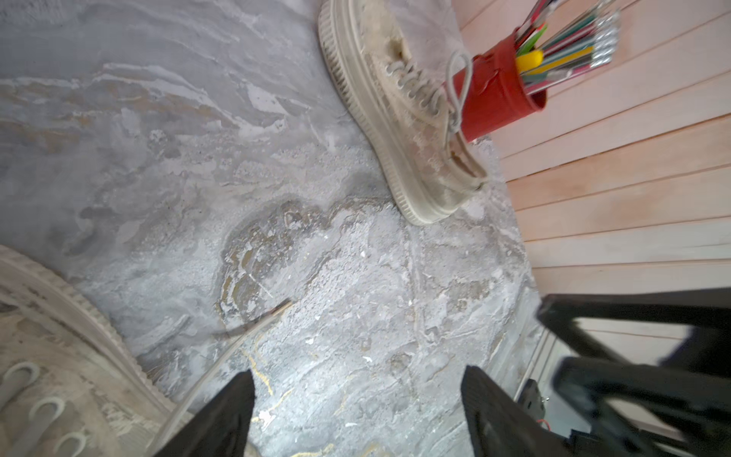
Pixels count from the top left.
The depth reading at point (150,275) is 165 mm.
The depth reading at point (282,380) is 205 mm.
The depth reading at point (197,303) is 178 mm.
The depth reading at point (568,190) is 494 mm.
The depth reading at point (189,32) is 197 mm.
